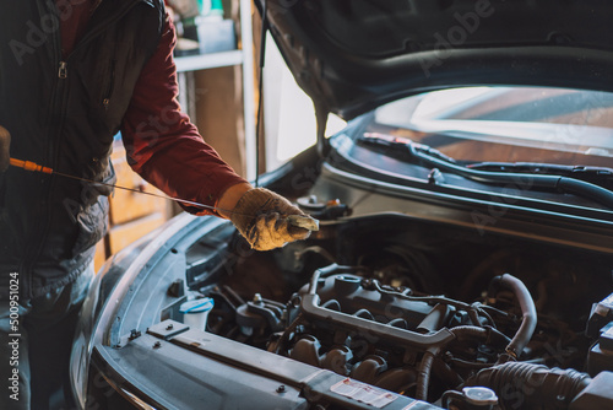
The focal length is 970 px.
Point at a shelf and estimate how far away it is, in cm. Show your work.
Pixel: (207, 60)
Opposite edges: (177, 64), (242, 57)
Size in pixels = √((242 − 177)² + (64 − 57)²) = 65 px
Physical size ≈ 27.9 cm
Depth = focal length × physical size ÷ size in pixels = 970 × 27.9 ÷ 65 = 416.4 cm
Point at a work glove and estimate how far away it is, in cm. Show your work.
Pixel: (266, 220)
Opposite edges: (237, 204), (305, 238)
Size in pixels = √((305 − 237)² + (238 − 204)²) = 76 px
Physical size ≈ 17.0 cm
Depth = focal length × physical size ÷ size in pixels = 970 × 17.0 ÷ 76 = 217.0 cm
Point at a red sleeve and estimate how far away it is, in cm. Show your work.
Pixel: (171, 135)
Opposite edges: (146, 64), (200, 211)
Size in pixels = √((200 − 146)² + (211 − 64)²) = 157 px
Physical size ≈ 37.5 cm
Depth = focal length × physical size ÷ size in pixels = 970 × 37.5 ÷ 157 = 231.7 cm
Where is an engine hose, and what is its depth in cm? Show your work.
Pixel: (524, 308)
Opposite edges: (511, 275), (519, 356)
Size in pixels = √((519 − 511)² + (356 − 275)²) = 81 px
Physical size ≈ 17.4 cm
Depth = focal length × physical size ÷ size in pixels = 970 × 17.4 ÷ 81 = 208.4 cm
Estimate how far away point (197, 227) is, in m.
2.58
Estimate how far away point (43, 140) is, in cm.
223.7
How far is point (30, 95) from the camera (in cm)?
222.1
